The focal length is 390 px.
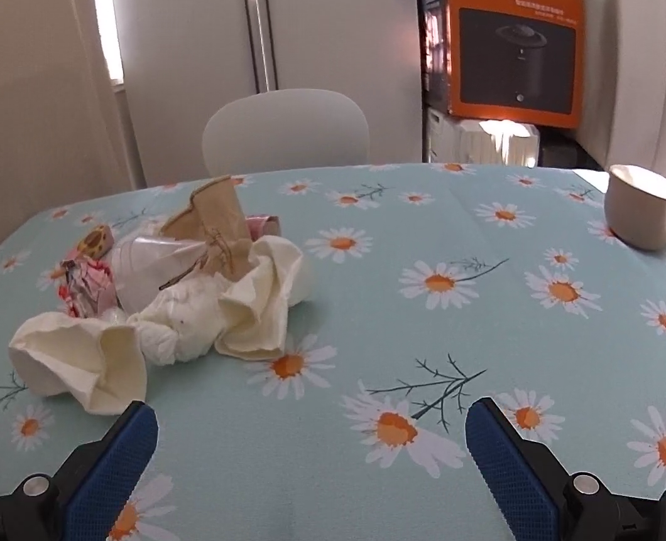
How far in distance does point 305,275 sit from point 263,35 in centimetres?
109.5

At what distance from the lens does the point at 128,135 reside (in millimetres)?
1192

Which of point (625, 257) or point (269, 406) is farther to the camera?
point (625, 257)

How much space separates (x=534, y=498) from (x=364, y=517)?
10.6cm

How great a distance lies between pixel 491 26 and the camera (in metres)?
0.811

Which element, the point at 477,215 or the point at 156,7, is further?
the point at 156,7

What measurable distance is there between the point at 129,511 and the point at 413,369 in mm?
176

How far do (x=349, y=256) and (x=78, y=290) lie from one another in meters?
0.225

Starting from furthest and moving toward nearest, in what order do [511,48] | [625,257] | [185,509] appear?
1. [511,48]
2. [625,257]
3. [185,509]

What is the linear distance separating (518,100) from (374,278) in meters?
0.933

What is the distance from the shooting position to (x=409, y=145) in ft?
4.201

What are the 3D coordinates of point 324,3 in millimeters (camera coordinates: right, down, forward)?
(-11, -833, 996)

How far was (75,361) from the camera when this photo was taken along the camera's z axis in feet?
0.609

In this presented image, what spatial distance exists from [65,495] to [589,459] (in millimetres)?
223

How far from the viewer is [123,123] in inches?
45.96

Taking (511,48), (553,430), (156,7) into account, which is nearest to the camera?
(553,430)

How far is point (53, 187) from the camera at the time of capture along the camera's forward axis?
60.0 cm

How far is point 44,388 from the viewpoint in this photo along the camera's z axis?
0.193 metres

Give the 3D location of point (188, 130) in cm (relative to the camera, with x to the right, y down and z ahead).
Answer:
(-48.6, -49.1, 120.7)

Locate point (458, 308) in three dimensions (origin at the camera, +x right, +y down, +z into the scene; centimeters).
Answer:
(9.0, 2.6, 26.6)

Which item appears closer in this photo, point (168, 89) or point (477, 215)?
point (477, 215)

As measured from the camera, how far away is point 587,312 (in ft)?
0.825

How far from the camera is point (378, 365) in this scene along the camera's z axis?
0.739 ft
